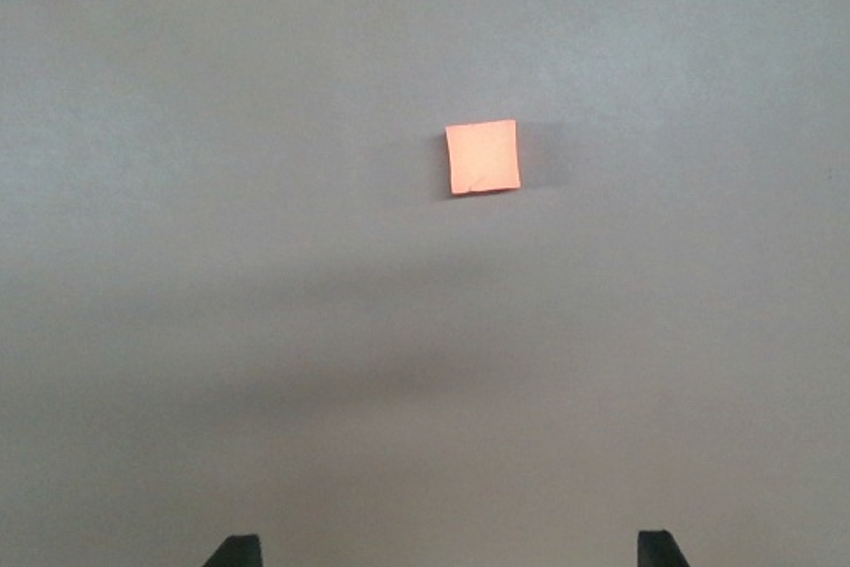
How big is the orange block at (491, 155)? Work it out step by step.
Physical size ≈ 5.9 cm
Opposite edges: (450, 160), (516, 153)
Size in the image = √((516 − 450)² + (160 − 153)²) = 66 px
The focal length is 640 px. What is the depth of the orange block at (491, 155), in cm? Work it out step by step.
Depth = focal length × physical size ÷ size in the image = 640 × 5.9 ÷ 66 = 57.2 cm
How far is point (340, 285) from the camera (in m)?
0.657
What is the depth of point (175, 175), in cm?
63.4
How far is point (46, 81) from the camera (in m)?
0.616
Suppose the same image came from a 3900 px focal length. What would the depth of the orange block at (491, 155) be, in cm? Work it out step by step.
Depth = focal length × physical size ÷ size in the image = 3900 × 5.9 ÷ 66 = 348.6 cm
